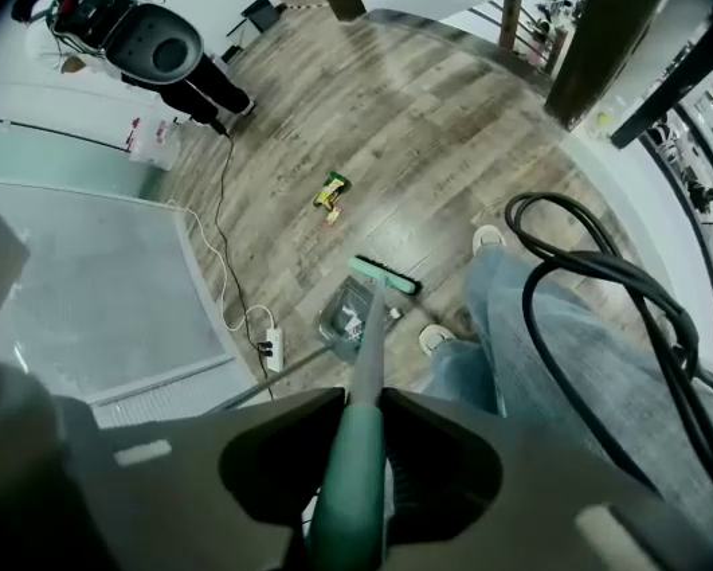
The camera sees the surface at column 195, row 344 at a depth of 96.2 centimetres.
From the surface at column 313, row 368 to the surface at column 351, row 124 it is 116.0 centimetres.
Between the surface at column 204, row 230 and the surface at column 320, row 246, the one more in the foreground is the surface at column 320, row 246.
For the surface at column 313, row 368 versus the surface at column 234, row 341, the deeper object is the surface at column 234, row 341.
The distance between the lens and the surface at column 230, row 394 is 93.4 centimetres.
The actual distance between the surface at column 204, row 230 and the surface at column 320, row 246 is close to 100.7 centimetres.
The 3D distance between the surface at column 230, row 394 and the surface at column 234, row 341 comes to 32.1 centimetres.
